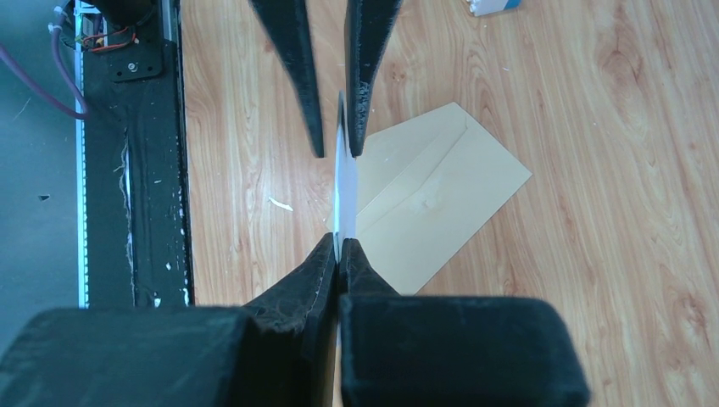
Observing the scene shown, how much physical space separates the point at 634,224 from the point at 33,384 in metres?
0.520

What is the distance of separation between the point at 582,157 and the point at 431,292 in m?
0.242

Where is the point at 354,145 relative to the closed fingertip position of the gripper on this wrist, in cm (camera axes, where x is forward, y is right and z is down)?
(0.6, 0.6, -4.2)

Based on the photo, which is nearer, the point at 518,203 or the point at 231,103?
the point at 518,203

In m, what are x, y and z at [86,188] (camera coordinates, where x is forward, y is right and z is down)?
(0.445, -0.333, -0.016)

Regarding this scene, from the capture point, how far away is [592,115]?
0.439 metres

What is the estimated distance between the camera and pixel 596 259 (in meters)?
0.411

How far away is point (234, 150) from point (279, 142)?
0.186 ft

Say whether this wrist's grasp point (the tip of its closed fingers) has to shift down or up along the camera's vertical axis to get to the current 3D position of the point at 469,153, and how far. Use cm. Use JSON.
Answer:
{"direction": "up", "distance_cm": 7.5}

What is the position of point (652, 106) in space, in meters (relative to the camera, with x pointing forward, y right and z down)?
(0.438, 0.361, -0.116)

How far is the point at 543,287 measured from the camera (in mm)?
408

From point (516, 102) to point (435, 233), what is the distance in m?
0.193

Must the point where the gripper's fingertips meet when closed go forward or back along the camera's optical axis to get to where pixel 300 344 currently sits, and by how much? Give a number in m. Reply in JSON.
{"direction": "back", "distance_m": 0.094}

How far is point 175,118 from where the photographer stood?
1.502ft

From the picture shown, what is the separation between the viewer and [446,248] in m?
0.419

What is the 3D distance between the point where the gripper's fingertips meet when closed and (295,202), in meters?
0.294

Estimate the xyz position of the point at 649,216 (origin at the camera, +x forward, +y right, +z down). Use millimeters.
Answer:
(416, 340, 18)

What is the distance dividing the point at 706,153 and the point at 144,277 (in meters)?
0.679

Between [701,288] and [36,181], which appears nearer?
[701,288]

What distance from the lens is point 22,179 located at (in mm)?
450

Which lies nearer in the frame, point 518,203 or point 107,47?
point 518,203

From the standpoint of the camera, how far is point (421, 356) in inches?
1.21

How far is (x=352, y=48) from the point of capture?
121 mm

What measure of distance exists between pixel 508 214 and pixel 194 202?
1.227 ft

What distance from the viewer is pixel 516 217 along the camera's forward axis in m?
0.422
